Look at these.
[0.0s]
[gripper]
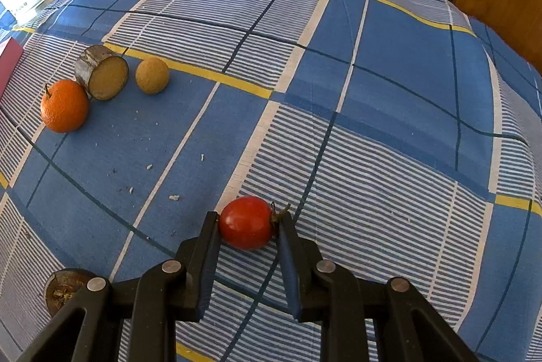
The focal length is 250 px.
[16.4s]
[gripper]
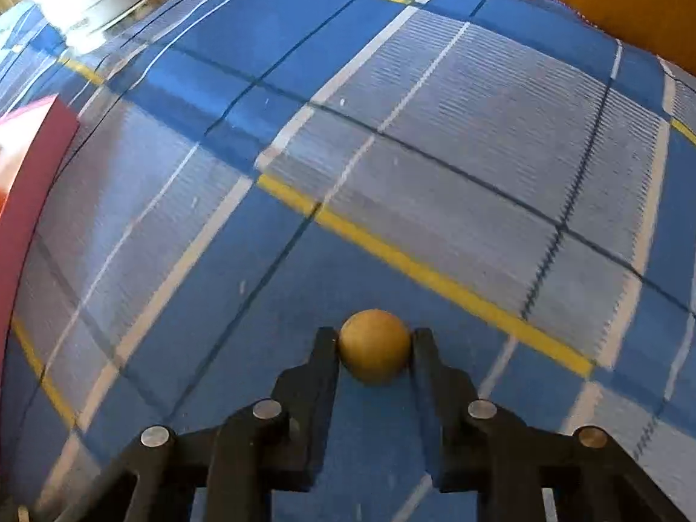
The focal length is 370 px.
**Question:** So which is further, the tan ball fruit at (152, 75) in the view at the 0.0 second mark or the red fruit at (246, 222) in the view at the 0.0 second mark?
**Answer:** the tan ball fruit

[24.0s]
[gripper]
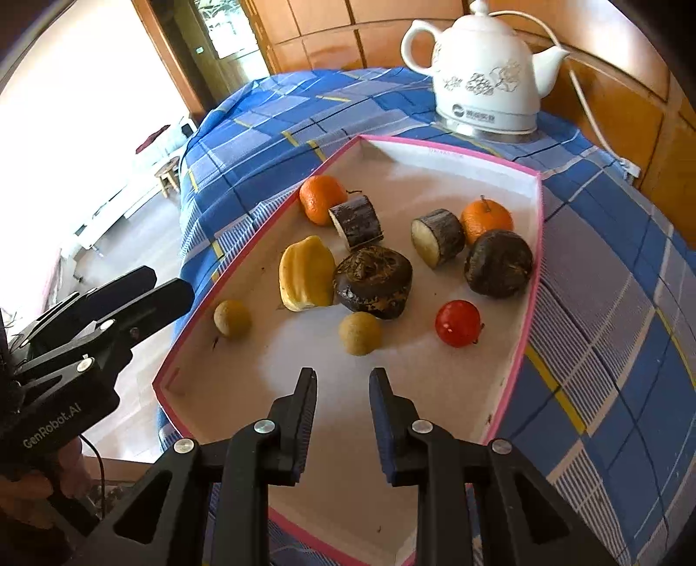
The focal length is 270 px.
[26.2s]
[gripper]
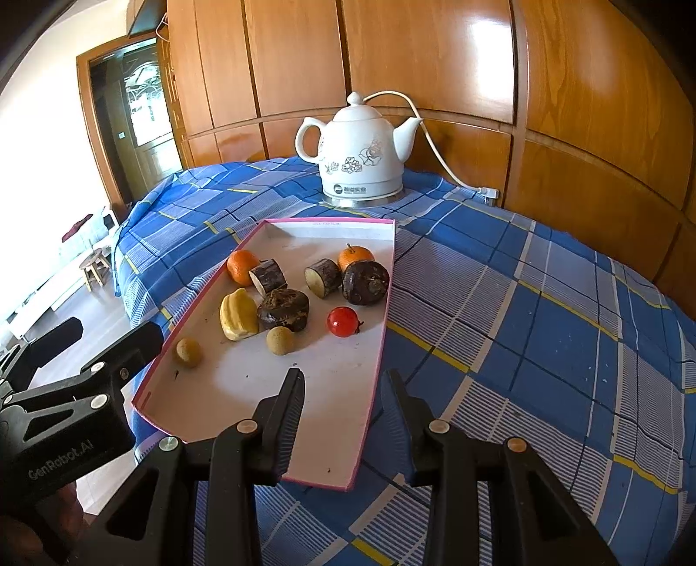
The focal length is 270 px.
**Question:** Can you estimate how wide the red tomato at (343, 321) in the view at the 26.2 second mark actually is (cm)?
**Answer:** 2.7 centimetres

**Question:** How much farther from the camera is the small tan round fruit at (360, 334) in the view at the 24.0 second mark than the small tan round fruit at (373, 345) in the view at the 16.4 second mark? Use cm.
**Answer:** 3.4 centimetres

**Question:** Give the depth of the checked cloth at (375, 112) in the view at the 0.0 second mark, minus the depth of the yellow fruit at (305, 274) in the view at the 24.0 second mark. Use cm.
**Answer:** -2.3 centimetres

